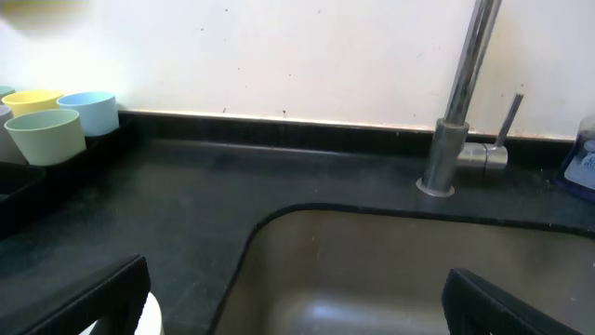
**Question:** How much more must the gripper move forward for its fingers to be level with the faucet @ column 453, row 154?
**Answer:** 0.269 m.

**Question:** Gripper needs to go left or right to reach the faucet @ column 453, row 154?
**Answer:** Right.

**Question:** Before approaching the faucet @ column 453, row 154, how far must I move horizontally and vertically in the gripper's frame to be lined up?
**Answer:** Right: 0.186 m / down: 0.081 m.

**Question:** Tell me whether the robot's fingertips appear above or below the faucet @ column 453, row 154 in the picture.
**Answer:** Below.

